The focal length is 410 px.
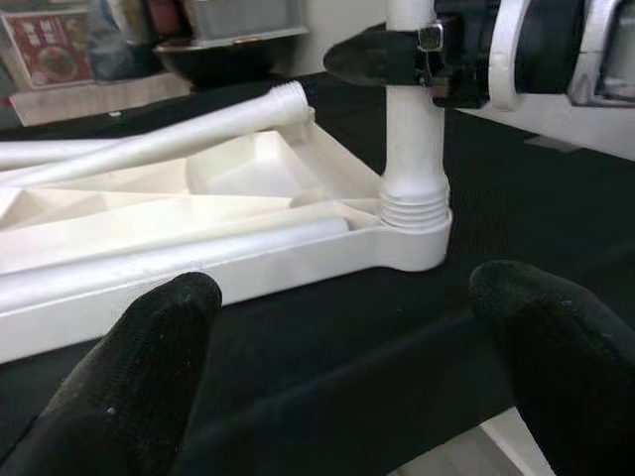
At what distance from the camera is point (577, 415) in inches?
2.54

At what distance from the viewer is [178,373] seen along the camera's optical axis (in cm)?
7.1

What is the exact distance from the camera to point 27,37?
40.25 inches

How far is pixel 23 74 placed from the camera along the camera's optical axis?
1.05 metres

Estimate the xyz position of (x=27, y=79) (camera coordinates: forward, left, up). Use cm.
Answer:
(106.2, 78.8, 41.6)

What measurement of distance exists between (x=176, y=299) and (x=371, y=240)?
0.22 metres

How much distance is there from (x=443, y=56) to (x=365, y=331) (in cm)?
16.3

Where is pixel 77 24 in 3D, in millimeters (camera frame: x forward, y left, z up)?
(1044, 642, 556)

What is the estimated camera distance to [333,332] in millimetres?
252

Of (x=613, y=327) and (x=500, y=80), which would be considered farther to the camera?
(x=500, y=80)

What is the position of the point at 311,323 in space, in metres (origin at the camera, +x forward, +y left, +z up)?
(0.258, 0.007, -0.057)

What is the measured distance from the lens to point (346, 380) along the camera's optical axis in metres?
0.23

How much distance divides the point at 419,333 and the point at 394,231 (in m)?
0.07

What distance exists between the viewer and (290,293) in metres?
0.28

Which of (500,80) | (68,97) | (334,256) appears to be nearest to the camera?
(500,80)

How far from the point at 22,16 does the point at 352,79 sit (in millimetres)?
1174

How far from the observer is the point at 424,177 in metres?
0.27

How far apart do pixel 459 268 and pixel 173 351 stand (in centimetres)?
26.5

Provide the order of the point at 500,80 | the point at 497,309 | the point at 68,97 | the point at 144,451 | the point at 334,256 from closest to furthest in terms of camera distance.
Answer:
the point at 144,451
the point at 497,309
the point at 500,80
the point at 334,256
the point at 68,97

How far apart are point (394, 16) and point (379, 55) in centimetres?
2.1

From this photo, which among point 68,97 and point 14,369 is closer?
point 14,369

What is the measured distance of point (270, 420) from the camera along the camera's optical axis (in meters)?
0.21

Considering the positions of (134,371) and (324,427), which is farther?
(324,427)
